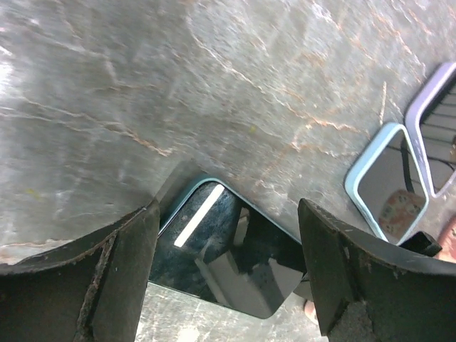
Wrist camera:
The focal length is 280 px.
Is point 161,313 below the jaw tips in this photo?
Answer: Yes.
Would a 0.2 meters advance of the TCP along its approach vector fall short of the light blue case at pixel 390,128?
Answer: no
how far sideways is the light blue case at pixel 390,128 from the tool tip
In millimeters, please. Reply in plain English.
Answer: In the left-right direction, the light blue case at pixel 390,128 is displaced from the claw by 135 millimeters to the right.
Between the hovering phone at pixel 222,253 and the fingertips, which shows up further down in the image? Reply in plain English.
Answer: The hovering phone at pixel 222,253 is further down in the image.
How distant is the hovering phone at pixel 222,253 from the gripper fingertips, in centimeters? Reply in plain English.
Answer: The separation between the fingertips and the hovering phone at pixel 222,253 measures 4.5 centimeters.
